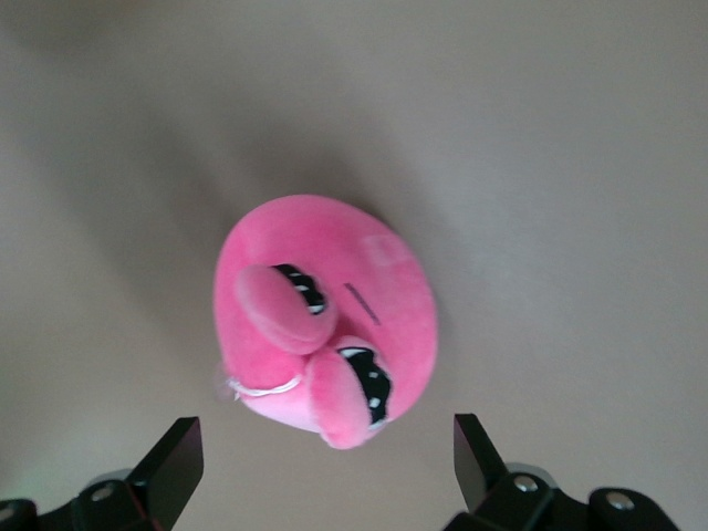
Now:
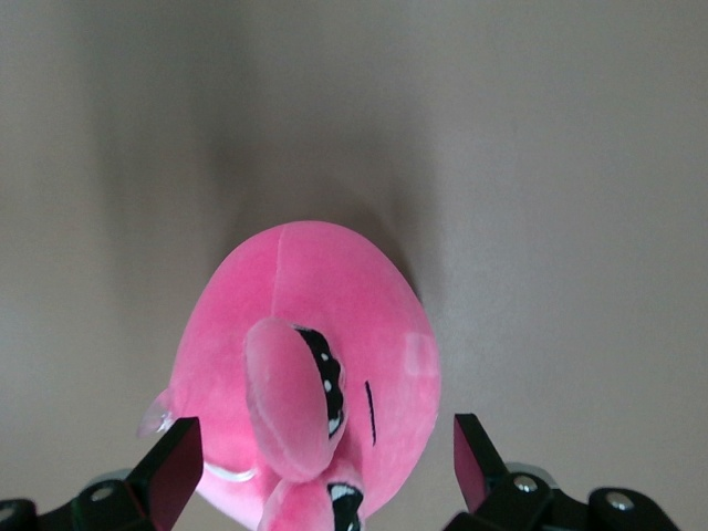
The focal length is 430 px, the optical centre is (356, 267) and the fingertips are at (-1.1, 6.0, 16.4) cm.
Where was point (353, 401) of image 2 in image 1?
[337, 296]
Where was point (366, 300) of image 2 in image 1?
[318, 230]
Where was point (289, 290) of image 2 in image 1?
[260, 251]
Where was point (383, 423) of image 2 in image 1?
[376, 306]
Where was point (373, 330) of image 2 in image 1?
[333, 247]
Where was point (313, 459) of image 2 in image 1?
[305, 328]
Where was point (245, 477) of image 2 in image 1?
[292, 381]
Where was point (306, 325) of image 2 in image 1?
[279, 263]
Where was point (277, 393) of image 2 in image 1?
[257, 298]
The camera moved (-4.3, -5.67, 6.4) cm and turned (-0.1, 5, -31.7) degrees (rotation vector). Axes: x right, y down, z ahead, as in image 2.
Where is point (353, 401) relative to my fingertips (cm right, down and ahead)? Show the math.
In image 1: (337, 296)
Lens distortion: small
With the camera's turn undone = (337, 296) rotated by (0.1, -5, 31.7) degrees = (289, 271)
Parallax in y = 271 − 401 = -130 px
Pixels from centre = 271 − 267 = 4 px
Depth = (focal length × move down − pixels from centre × move ahead) / parallax = (430 × (-5.67) − 4 × 6.4) / (-130) = (-2438.1 − 25.6) / (-130) = -2463.7 / (-130) = 19.0 cm
Right of the camera = (x − centre x) × depth / focal length = (353 − 356) × 19.0 / 430 = -0.1 cm
Down from the camera = (y − centre y) × depth / focal length = (401 − 267) × 19.0 / 430 = 5.9 cm
Offset = (right, down, depth) − fingertips = (-0.1, 5.9, 19.0) − (-1.1, 6.0, 16.4) = (1.0, -0.1, 2.6) cm
Would closing now pinch that exact spot? no
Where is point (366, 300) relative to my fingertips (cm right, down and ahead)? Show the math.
In image 1: (318, 230)
Lens distortion: small
With the camera's turn undone = (318, 230) rotated by (0.1, -5, 31.7) degrees = (307, 204)
Parallax in y = 204 − 300 = -96 px
Pixels from centre = 204 − 267 = -63 px
Depth = (focal length × move down − pixels from centre × move ahead) / parallax = (430 × (-5.67) − (-63) × 6.4) / (-96) = (-2438.1 − (-403.2)) / (-96) = -2034.9 / (-96) = 21.2 cm
Right of the camera = (x − centre x) × depth / focal length = (366 − 356) × 21.2 / 430 = 0.5 cm
Down from the camera = (y − centre y) × depth / focal length = (300 − 267) × 21.2 / 430 = 1.6 cm
Offset = (right, down, depth) − fingertips = (0.5, 1.6, 21.2) − (-1.1, 6.0, 16.4) = (1.6, -4.4, 4.8) cm
Would closing now pinch that exact spot? no
